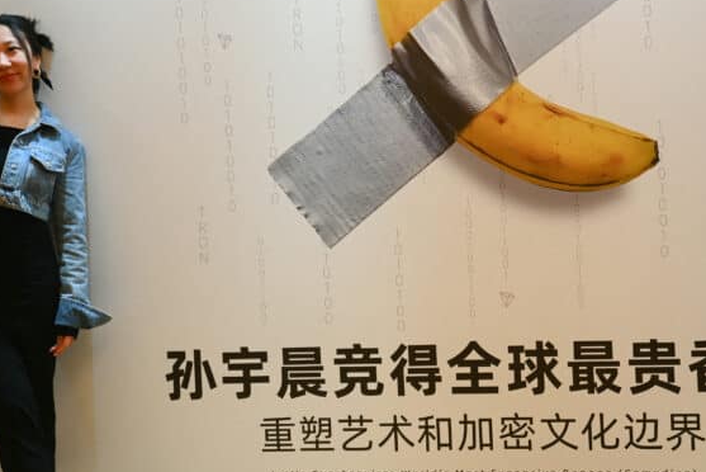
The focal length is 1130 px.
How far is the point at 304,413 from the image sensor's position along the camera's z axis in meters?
2.68

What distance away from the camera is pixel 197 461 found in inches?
108

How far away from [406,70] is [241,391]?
2.80 ft

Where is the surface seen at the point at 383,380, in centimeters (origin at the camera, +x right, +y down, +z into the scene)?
(7, 34, 264)

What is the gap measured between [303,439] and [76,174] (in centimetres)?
82

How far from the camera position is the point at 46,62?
2.77 m

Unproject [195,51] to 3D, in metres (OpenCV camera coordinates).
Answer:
(-0.37, -0.44, 2.70)

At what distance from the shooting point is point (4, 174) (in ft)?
8.51

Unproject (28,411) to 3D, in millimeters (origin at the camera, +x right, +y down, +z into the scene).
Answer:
(-725, 394, 2571)

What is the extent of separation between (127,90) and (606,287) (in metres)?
1.23

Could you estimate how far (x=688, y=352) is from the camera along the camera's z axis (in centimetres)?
249

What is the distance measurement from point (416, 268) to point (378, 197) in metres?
0.19

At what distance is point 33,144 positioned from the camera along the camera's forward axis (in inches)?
104

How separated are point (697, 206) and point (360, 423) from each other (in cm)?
92

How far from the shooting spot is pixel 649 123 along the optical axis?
2491 millimetres

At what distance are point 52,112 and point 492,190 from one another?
1083mm

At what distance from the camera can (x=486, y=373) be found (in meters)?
2.58

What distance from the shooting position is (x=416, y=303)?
2.61 meters
